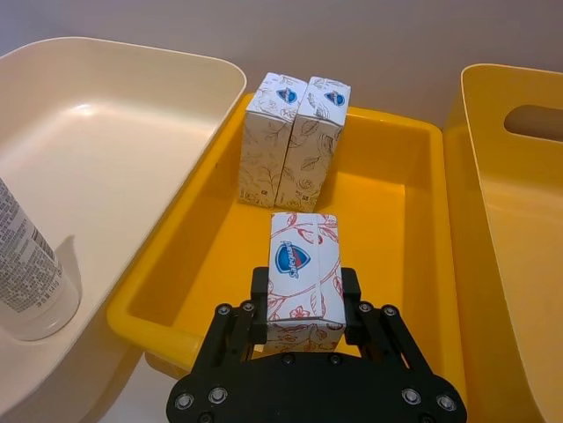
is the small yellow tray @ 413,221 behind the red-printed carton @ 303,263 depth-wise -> Yes.
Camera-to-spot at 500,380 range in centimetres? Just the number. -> 13.5
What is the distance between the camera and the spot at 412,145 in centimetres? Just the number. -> 31.4
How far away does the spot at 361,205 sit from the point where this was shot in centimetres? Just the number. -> 32.9
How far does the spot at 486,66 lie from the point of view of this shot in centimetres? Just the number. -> 28.5
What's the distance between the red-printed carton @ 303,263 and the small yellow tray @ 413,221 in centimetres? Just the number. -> 16.3
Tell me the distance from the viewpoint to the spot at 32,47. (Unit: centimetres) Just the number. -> 35.7
